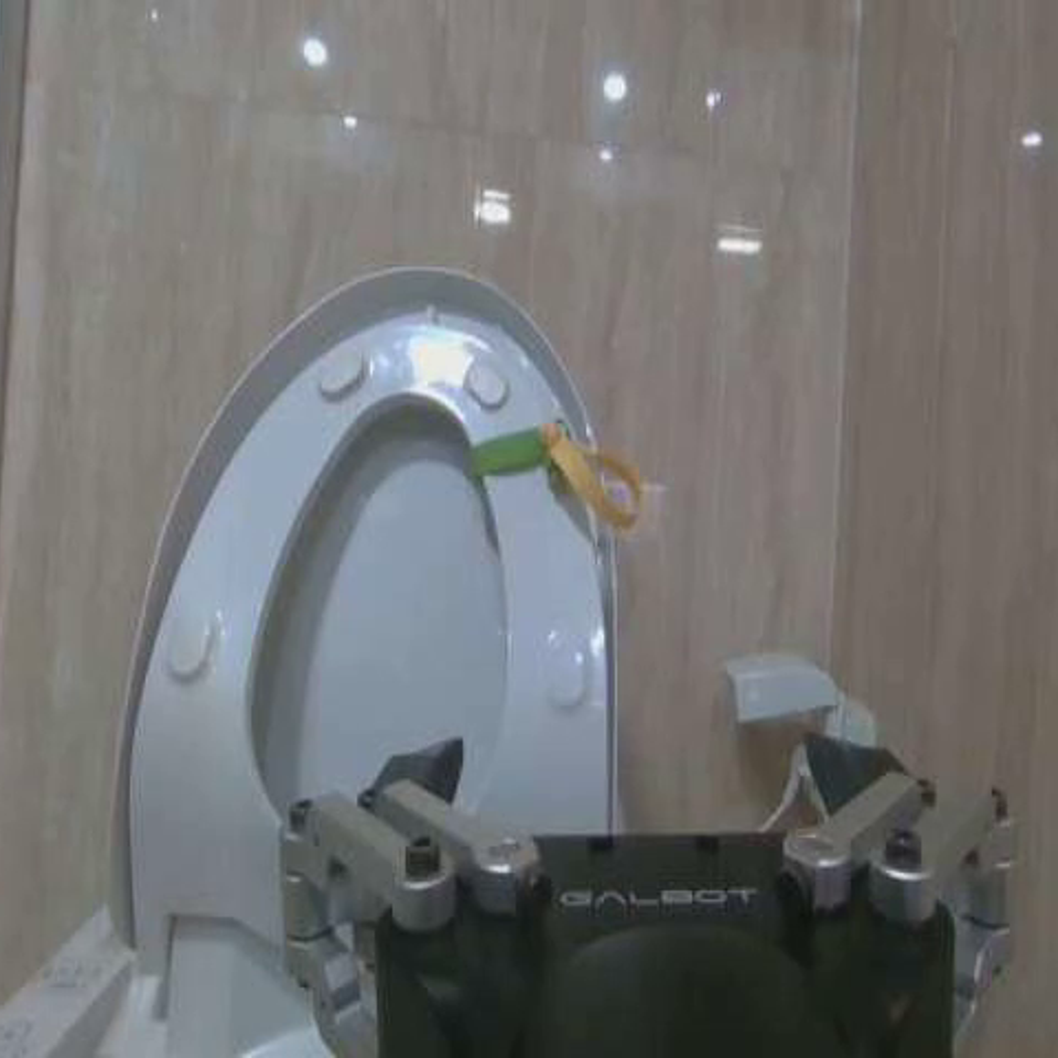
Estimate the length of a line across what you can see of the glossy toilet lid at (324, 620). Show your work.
Actual span ≈ 36.9 cm
Edges: (142, 620), (611, 620)
Span in pixels = 611 − 142 = 469 px
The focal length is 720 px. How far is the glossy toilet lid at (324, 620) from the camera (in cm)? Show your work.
Distance from the camera = focal length × actual span ÷ span in pixels = 720 × 36.9 ÷ 469 = 56.6 cm
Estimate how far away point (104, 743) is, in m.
0.851
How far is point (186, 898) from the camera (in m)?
0.509
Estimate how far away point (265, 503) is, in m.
0.599
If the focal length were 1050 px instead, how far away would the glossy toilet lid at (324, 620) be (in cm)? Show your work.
Distance from the camera = focal length × actual span ÷ span in pixels = 1050 × 36.9 ÷ 469 = 82.6 cm
